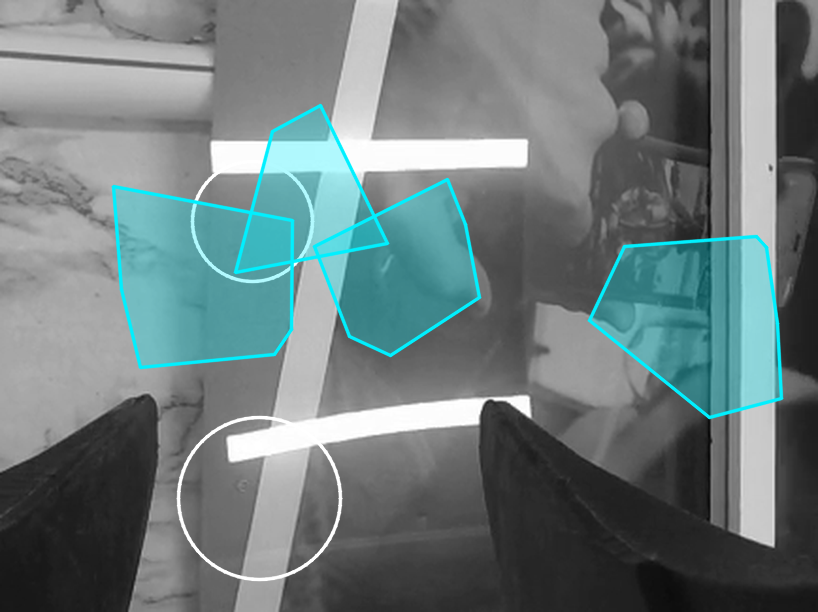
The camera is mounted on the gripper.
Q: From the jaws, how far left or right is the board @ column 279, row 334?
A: 18 mm left
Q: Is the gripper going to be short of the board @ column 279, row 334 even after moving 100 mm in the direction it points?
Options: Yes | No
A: No
